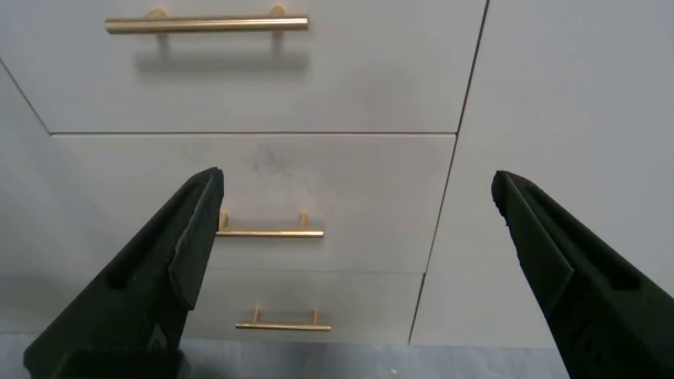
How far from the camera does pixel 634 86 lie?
0.291 m

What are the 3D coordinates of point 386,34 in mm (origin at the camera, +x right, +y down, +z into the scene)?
(35, -112, 261)

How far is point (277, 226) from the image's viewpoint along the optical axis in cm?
42.8

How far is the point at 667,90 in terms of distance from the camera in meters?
0.293

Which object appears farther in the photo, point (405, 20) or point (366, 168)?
point (366, 168)

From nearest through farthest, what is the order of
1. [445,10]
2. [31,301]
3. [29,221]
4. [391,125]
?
[445,10] < [391,125] < [29,221] < [31,301]

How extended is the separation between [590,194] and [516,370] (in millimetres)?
458

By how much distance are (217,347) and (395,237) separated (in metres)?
0.508

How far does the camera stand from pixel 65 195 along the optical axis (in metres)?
0.390

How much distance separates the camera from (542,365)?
2.269ft

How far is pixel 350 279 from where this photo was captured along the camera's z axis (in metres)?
0.520

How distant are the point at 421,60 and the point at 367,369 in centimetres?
61.5

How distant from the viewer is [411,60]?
27.5 cm

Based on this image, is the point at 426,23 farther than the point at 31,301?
No

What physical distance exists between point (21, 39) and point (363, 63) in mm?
254

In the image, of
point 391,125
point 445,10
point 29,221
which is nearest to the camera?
point 445,10

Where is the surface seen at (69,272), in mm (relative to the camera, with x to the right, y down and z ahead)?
(-387, 119, 514)

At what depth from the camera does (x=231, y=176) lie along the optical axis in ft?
1.205

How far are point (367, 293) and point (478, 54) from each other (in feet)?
1.258

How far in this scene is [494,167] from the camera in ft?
1.180

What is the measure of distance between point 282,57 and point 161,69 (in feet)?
0.317

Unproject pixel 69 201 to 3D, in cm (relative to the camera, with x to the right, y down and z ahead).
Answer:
(-29.9, 1.3, 39.7)

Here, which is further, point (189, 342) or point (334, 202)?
point (189, 342)
